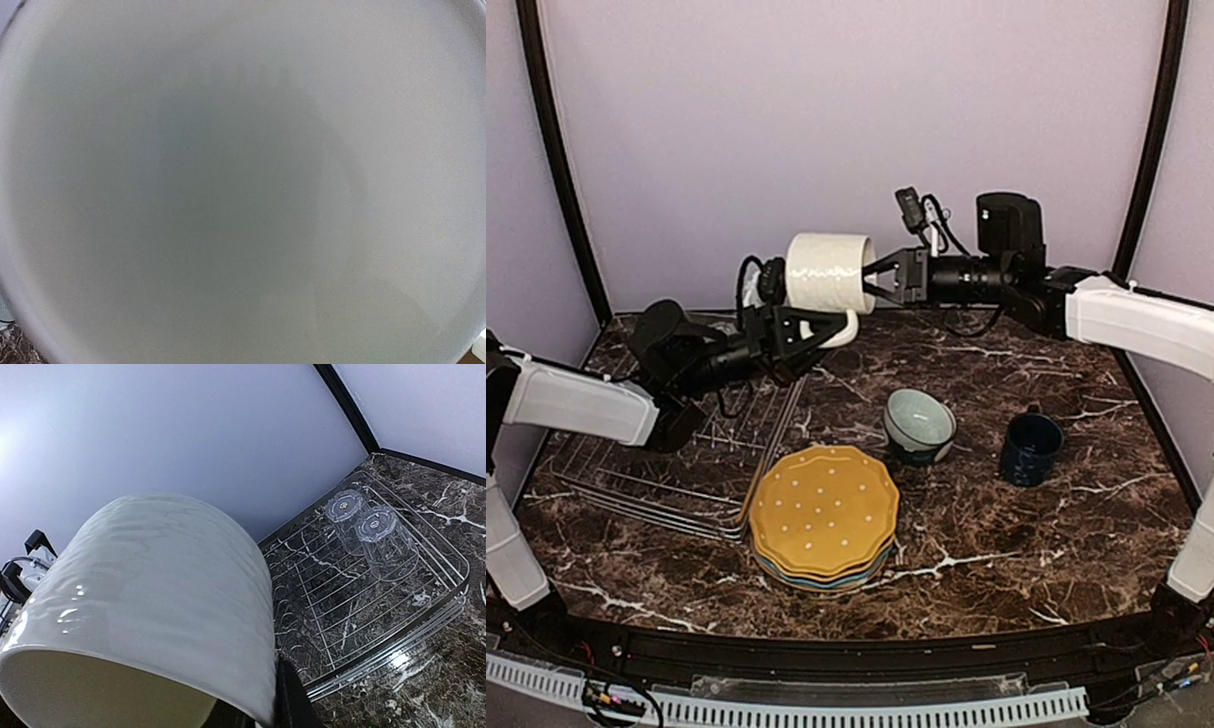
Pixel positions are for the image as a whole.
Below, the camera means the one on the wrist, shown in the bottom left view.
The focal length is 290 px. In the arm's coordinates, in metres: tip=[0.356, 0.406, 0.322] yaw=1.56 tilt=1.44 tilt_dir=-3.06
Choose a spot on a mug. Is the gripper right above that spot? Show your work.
Mug: at (153, 593)
Where the gripper would land: (264, 672)
Error right in the image: about 0.004 m
Error up in the image: about -0.004 m
Image right, in the arm's axes = (cos(yaw), sin(yaw)) = (cos(1.56), sin(1.56)) = (0.011, 1.000)
Image up, in the arm's axes = (-sin(yaw), cos(yaw)) = (-1.000, 0.011)
Move = error right * image right + error up * image up = 0.004 * (0.011, 1.000) + (-0.004) * (-1.000, 0.011) = (0.004, 0.004) m
New position = tip + move = (0.356, 0.406) + (0.004, 0.004) = (0.360, 0.410) m
Distance to move = sqrt(0.004^2 + 0.004^2) = 0.006 m
Lined up (within 0.02 m)? 0.006 < 0.02, so yes
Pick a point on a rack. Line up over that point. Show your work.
Rack: at (339, 601)
Where the gripper would land: (264, 672)
Error right in the image: about -0.056 m (as if seen from straight overhead; perspective puts the point's pixel right of the landing spot)
Error up in the image: about 0.269 m
Image right, in the arm's axes = (cos(yaw), sin(yaw)) = (cos(1.56), sin(1.56)) = (0.011, 1.000)
Image up, in the arm's axes = (-sin(yaw), cos(yaw)) = (-1.000, 0.011)
Move = error right * image right + error up * image up = -0.056 * (0.011, 1.000) + 0.269 * (-1.000, 0.011) = (-0.270, -0.053) m
New position = tip + move = (0.356, 0.406) + (-0.270, -0.053) = (0.086, 0.353) m
Distance to move = sqrt((-0.270)^2 + (-0.053)^2) = 0.275 m
Already lined up (within 0.02 m)? 0.275 >= 0.02, so no
